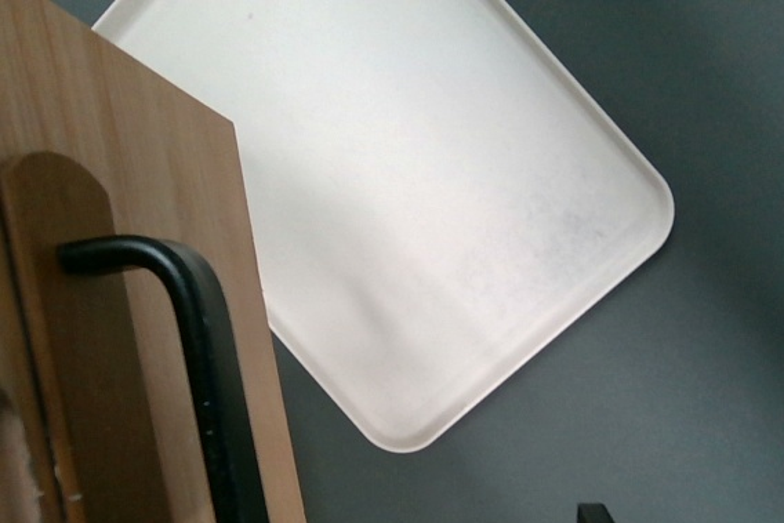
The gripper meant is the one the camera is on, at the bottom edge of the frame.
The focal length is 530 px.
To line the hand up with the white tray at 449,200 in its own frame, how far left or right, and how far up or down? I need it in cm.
right 0.9 centimeters; up 11.6 centimeters

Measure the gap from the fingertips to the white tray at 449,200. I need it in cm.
26.1 centimeters

